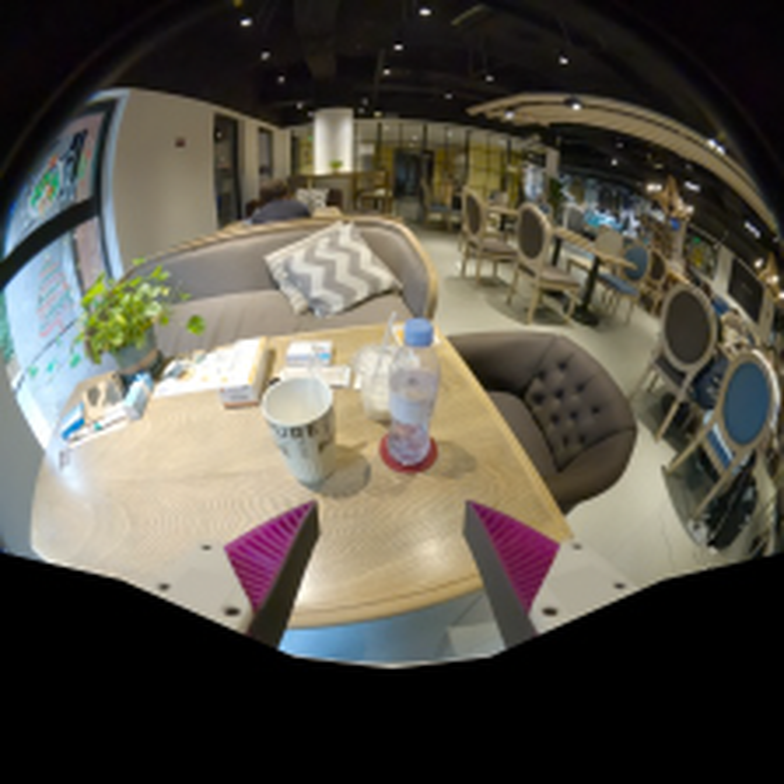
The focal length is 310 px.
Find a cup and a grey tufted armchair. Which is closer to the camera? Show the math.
Cup: at (299, 411), depth ≈ 40.5 cm
Grey tufted armchair: at (565, 411), depth ≈ 79.6 cm
Compare the depths: 40.5 < 79.6
Closer to the camera: cup
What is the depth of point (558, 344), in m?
0.859
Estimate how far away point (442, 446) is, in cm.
47.9
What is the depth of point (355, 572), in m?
0.320
